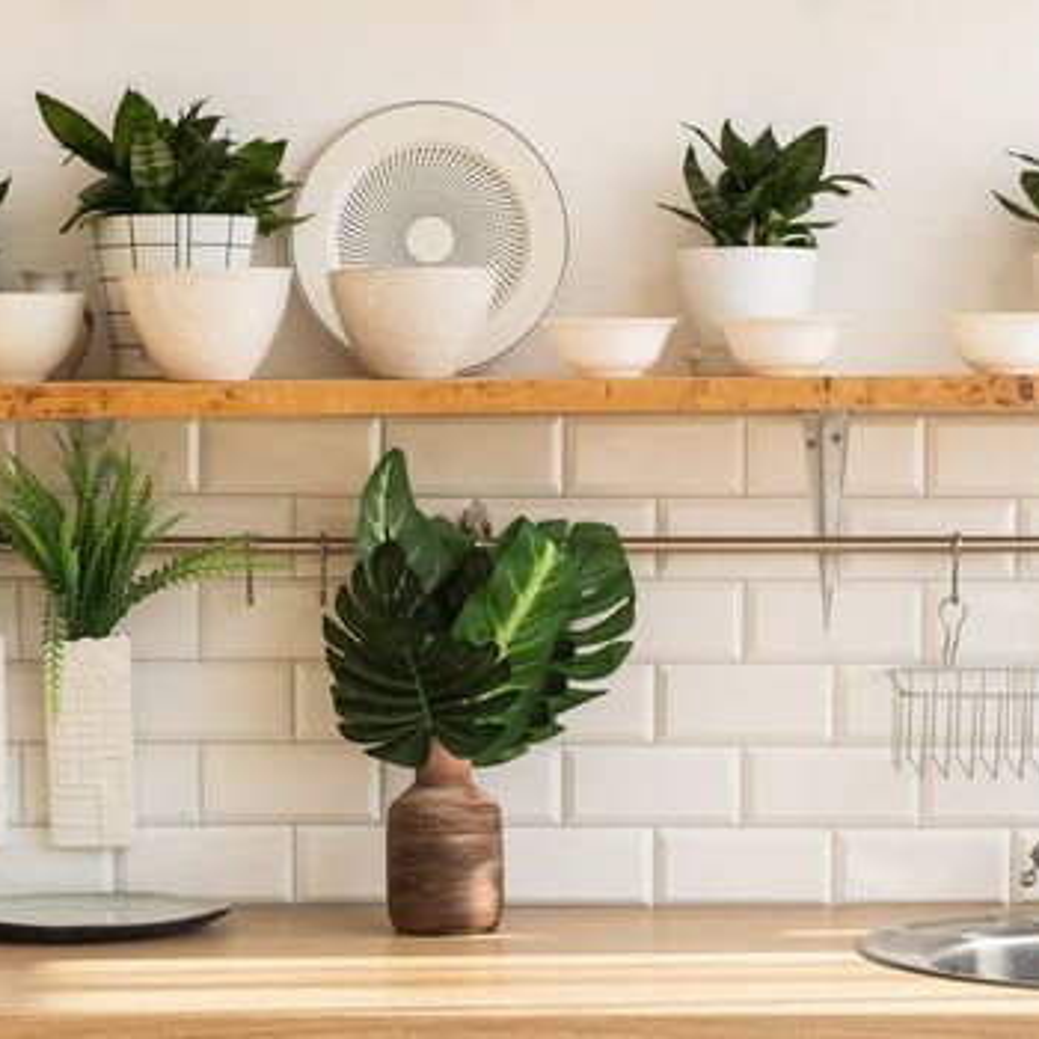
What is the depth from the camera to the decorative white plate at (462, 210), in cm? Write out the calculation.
Edge pixels: (287, 237), (569, 236)
True size across the line of sight: about 30.3 cm
Size in the image = sqrt((569 - 287)^2 + (237 - 236)^2) = 282 px
Focal length: about 2810 px
Distance from the camera = focal length * true size / size in the image = 2810 * 30.3 / 282 = 301.9 cm
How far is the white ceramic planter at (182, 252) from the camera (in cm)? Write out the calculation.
Edge pixels: (86, 234), (259, 234)
True size across the line of sight: about 17.5 cm
Size in the image = 259 - 86 = 173 px
Distance from the camera = focal length * true size / size in the image = 2810 * 17.5 / 173 = 284.2 cm
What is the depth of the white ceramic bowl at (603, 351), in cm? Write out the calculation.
Edge pixels: (545, 330), (674, 330)
True size across the line of sight: about 12.9 cm
Size in the image = 674 - 545 = 129 px
Distance from the camera = focal length * true size / size in the image = 2810 * 12.9 / 129 = 281.0 cm
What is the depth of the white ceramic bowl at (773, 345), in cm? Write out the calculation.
Edge pixels: (724, 342), (840, 341)
True size across the line of sight: about 11.7 cm
Size in the image = sqrt((840 - 724)^2 + (342 - 341)^2) = 116 px
Distance from the camera = focal length * true size / size in the image = 2810 * 11.7 / 116 = 283.4 cm
